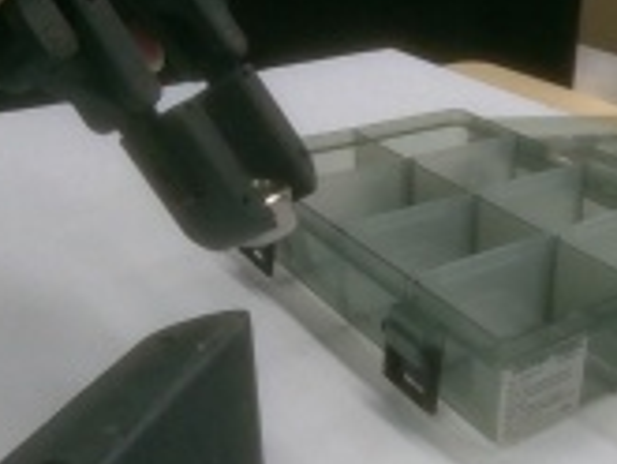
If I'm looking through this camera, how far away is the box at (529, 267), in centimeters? Approx. 28.8 centimeters.
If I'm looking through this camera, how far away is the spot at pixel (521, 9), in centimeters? Approx. 147.8 centimeters.
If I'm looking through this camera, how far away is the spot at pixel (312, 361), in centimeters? Approx. 30.1 centimeters.
